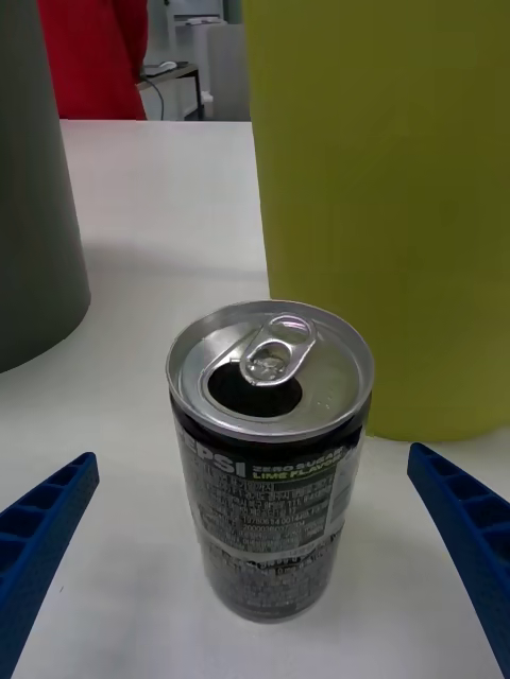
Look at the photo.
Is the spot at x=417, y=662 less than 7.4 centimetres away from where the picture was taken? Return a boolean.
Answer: false
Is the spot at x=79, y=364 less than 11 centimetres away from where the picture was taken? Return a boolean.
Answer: false
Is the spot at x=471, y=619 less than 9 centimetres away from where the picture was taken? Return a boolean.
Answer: false
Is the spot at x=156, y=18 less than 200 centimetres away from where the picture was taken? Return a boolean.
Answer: false
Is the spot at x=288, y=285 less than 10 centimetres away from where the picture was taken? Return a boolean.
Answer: false
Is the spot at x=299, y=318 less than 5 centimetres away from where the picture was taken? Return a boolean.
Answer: false
